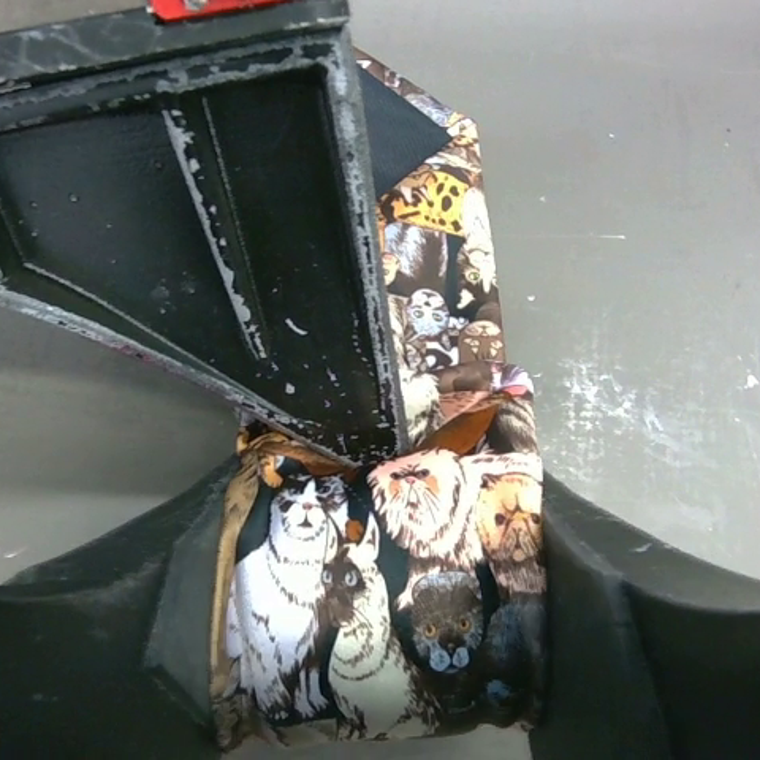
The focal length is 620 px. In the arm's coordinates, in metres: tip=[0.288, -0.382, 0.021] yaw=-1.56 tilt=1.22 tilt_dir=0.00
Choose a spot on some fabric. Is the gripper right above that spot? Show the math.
Fabric: at (380, 594)
Going straight down, the gripper lands at: (381, 460)
Gap right in the image: about 0.000 m
Gap up in the image: about -0.032 m
Image right, in the arm's axes = (cos(yaw), sin(yaw)) = (cos(-1.56), sin(-1.56)) = (0.011, -1.000)
Image up, in the arm's axes = (-sin(yaw), cos(yaw)) = (1.000, 0.011)
Move = gap right * image right + gap up * image up = 0.000 * (0.011, -1.000) + (-0.032) * (1.000, 0.011) = (-0.032, 0.000) m
Goal = tip + move = (0.288, -0.382) + (-0.032, 0.000) = (0.256, -0.382) m
Distance to move = sqrt((-0.032)^2 + 0.000^2) = 0.032 m
Lined up (within 0.02 m)? 0.032 >= 0.02, so no
